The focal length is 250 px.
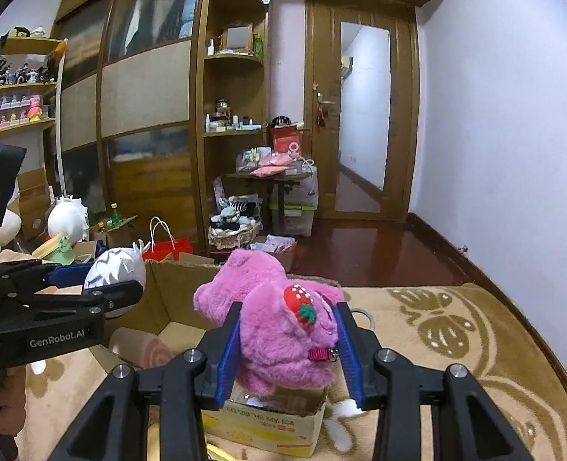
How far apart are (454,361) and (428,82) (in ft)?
6.719

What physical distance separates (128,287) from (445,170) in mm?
1846

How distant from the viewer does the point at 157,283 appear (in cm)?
30.2

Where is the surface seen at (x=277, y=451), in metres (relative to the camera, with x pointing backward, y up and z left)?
(-0.156, -0.197, 0.007)

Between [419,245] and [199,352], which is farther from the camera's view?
[419,245]

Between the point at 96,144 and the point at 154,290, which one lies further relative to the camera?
the point at 96,144

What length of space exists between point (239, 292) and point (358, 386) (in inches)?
3.34

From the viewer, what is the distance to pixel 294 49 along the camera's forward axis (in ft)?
4.879

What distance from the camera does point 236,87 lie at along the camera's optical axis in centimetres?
129.9

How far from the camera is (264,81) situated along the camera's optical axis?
128.5cm

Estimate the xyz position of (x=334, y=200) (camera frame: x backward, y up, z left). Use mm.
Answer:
(-1947, 244, -406)

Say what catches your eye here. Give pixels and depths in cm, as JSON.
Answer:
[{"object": "doll", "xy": [116, 272], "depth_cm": 15.0}, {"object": "pink plush bear", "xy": [279, 332], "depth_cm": 9.5}, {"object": "pink rolled towel", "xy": [146, 348], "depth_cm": 19.2}]

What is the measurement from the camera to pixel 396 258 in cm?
146.9

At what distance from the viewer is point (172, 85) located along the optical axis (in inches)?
42.14

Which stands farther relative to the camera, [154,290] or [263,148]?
[263,148]

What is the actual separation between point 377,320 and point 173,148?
138.4 centimetres

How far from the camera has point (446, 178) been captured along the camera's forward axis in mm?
1419

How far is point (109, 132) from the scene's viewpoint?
1.150m
